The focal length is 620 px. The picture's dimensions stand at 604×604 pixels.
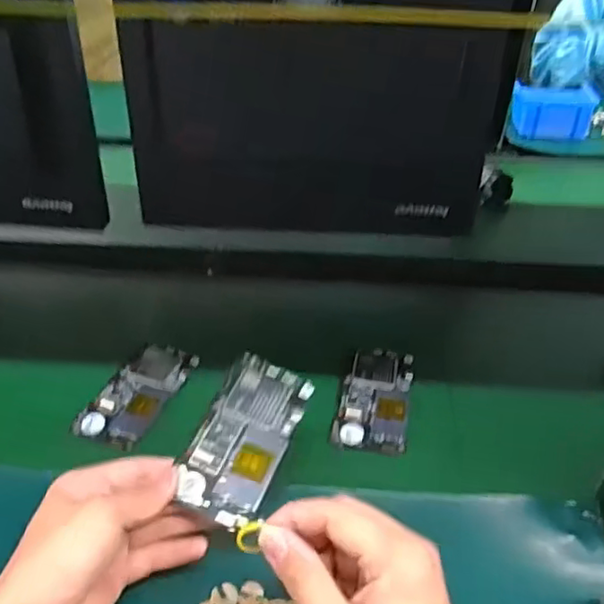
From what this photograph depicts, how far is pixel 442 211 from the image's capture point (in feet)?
2.201

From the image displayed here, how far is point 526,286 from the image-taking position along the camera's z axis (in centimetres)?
68.7

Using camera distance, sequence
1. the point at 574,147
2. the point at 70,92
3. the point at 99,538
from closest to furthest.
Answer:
1. the point at 99,538
2. the point at 70,92
3. the point at 574,147

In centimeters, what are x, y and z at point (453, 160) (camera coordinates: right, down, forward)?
(15.9, -14.7, 64.5)

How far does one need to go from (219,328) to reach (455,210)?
1.019ft

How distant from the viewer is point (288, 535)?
33.5cm

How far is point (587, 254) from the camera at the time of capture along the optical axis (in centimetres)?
88.4

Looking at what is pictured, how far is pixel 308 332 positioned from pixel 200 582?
0.352 m

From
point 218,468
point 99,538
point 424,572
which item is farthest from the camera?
point 218,468

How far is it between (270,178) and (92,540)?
1.468 feet

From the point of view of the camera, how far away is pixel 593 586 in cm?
42.1

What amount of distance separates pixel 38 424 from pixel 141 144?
0.998 ft

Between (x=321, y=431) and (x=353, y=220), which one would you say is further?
(x=353, y=220)

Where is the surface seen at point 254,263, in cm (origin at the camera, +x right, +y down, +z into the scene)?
(-5.6, -4.6, 73.6)

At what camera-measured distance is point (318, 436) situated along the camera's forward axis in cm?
54.5

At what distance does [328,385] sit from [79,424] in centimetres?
22.6

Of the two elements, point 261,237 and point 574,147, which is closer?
point 261,237

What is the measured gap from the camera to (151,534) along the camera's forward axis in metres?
0.426

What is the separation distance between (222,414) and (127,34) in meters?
0.381

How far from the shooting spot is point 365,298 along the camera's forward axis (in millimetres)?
717

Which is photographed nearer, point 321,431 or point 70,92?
point 321,431

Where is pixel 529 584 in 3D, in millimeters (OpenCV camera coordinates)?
(160, 200, 436)

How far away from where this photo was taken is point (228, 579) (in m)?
0.430
